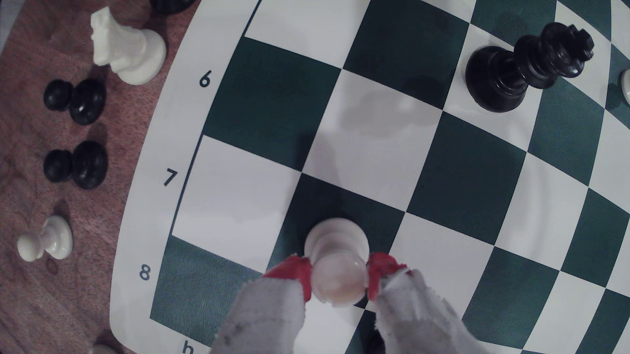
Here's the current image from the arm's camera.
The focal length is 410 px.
Estimate how far point (x=322, y=95) lies from point (x=284, y=197) in the physical scene.
[a] 52 mm
[b] 34 mm
b
camera to point (x=305, y=116) distance pls
[a] 126 mm
[b] 242 mm
[c] 65 mm
[d] 465 mm
a
What's the length of the vector from point (x=350, y=71) to point (x=374, y=53) in millimeters?
10 mm
the depth at point (x=322, y=95)?
[a] 450 mm
[b] 125 mm
[c] 66 mm
[d] 237 mm
b
